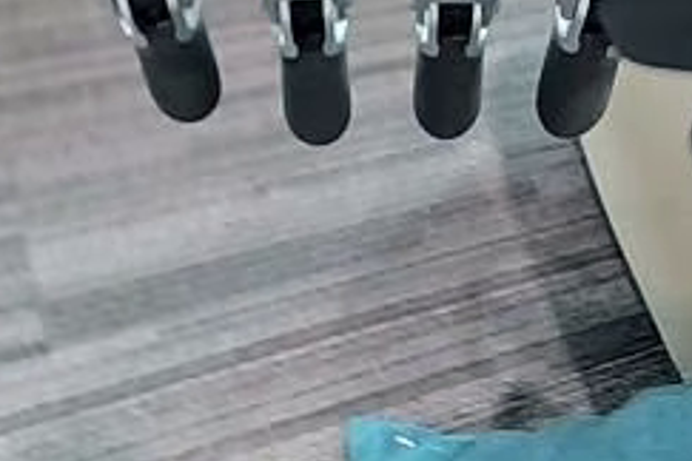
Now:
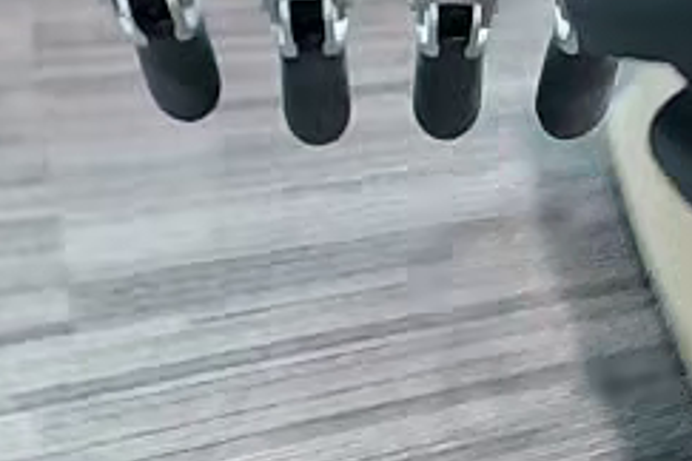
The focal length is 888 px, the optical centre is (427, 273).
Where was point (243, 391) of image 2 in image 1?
[222, 396]
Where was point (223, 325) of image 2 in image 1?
[197, 332]
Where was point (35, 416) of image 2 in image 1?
[15, 439]
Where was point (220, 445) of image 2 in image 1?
[203, 451]
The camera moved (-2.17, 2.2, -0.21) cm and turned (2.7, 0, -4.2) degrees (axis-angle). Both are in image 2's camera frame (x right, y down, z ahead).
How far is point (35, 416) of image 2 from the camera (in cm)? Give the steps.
Same point in image 1: (15, 439)
Lens distortion: small
Without the rotation = (15, 439) rotated by (-2.7, 0, 4.2) degrees = (-1, 452)
Disparity in x = -1 − 35 = -36 px
Pixels from centre = -1 − 427 = -428 px
Depth = (focal length × move right − pixels from centre × move ahead) / disparity = (888 × (-2.17) − (-428) × (-0.21)) / (-36) = (-1926.96 − 89.88) / (-36) = -2016.84 / (-36) = 56.0 cm
